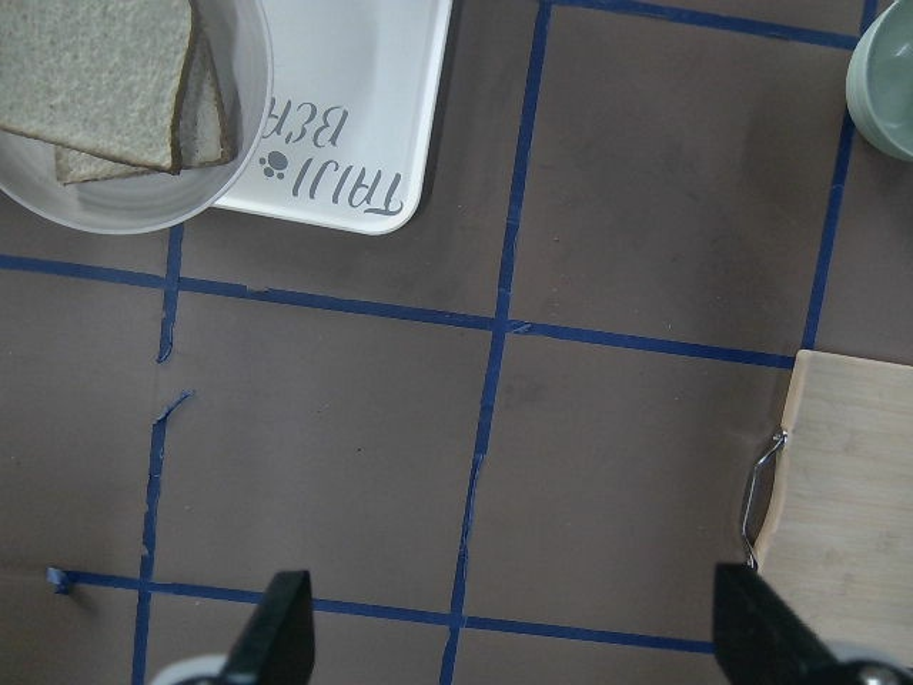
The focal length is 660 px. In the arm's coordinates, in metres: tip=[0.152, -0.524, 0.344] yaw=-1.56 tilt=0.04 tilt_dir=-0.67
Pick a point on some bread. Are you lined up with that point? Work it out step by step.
Bread: pixel (93, 70)
Where the gripper would land: (466, 389)
Error right in the picture ≈ -0.199 m
Error up in the picture ≈ 0.193 m
Picture right, in the arm's axes = (cos(yaw), sin(yaw)) = (cos(-1.56), sin(-1.56)) = (0.011, -1.000)
Picture up, in the arm's axes = (-sin(yaw), cos(yaw)) = (1.000, 0.011)
Move = error right × picture right + error up × picture up = -0.199 × (0.011, -1.000) + 0.193 × (1.000, 0.011) = (0.191, 0.201) m
Goal = tip + move = (0.152, -0.524) + (0.191, 0.201) = (0.343, -0.323) m
Length of the move = √(0.191² + 0.201²) = 0.277 m
Lined up (within 0.02 m)? 0.277 ≥ 0.02, so no
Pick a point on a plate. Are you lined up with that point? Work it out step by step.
Plate: pixel (147, 203)
Where the gripper would land: (466, 389)
Error right in the picture ≈ -0.189 m
Error up in the picture ≈ 0.128 m
Picture right, in the arm's axes = (cos(yaw), sin(yaw)) = (cos(-1.56), sin(-1.56)) = (0.011, -1.000)
Picture up, in the arm's axes = (-sin(yaw), cos(yaw)) = (1.000, 0.011)
Move = error right × picture right + error up × picture up = -0.189 × (0.011, -1.000) + 0.128 × (1.000, 0.011) = (0.126, 0.190) m
Goal = tip + move = (0.152, -0.524) + (0.126, 0.190) = (0.278, -0.334) m
Length of the move = √(0.126² + 0.190²) = 0.228 m
Lined up (within 0.02 m)? 0.228 ≥ 0.02, so no
